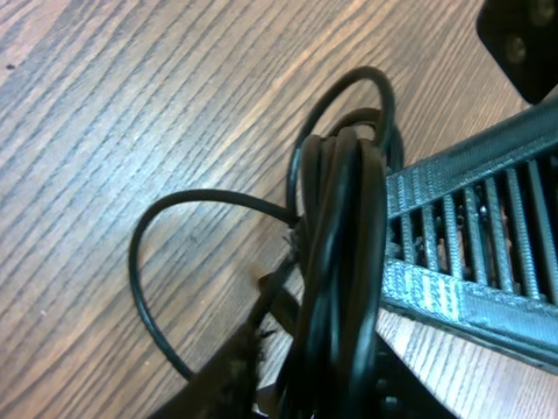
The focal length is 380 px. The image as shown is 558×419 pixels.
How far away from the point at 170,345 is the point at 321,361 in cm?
15.7

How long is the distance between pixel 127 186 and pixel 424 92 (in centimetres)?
21.7

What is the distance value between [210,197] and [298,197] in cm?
5.4

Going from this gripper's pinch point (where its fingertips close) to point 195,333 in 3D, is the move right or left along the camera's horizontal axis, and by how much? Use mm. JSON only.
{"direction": "left", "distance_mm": 53}

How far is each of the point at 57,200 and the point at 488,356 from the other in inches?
11.69

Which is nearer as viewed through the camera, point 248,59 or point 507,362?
point 248,59

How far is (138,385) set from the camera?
0.667ft

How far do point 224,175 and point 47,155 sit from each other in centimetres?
9.1

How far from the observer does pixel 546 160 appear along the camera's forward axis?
0.08m

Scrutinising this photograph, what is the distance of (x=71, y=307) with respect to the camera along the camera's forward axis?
20.0cm

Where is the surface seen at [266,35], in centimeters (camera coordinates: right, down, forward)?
(-0.8, -11.3, 24.8)

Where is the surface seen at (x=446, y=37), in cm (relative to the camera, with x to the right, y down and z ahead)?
(13.4, -13.7, 29.0)

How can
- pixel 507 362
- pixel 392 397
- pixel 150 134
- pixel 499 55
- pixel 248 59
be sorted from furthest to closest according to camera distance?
pixel 507 362, pixel 248 59, pixel 150 134, pixel 499 55, pixel 392 397

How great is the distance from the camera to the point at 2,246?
19.6cm

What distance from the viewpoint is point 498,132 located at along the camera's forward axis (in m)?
0.08

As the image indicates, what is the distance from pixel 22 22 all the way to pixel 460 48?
296mm

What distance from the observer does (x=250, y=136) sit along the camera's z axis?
0.24 meters

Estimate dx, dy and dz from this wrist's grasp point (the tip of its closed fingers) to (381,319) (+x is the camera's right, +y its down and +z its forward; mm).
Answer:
(61, 39, 150)

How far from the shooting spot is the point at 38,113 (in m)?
0.21

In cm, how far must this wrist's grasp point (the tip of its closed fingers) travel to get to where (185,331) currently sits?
13.5

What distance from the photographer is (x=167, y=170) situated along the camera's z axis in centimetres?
22.1

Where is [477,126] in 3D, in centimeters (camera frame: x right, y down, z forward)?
(15.8, -6.6, 28.8)

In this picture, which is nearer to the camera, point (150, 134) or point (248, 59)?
point (150, 134)

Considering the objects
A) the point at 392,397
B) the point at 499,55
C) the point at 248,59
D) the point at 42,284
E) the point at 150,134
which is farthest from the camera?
the point at 248,59

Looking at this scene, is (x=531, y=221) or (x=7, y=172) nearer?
(x=531, y=221)

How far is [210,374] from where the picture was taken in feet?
0.23

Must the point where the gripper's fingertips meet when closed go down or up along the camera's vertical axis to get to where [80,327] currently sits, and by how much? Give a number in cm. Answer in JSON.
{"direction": "down", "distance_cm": 2.6}
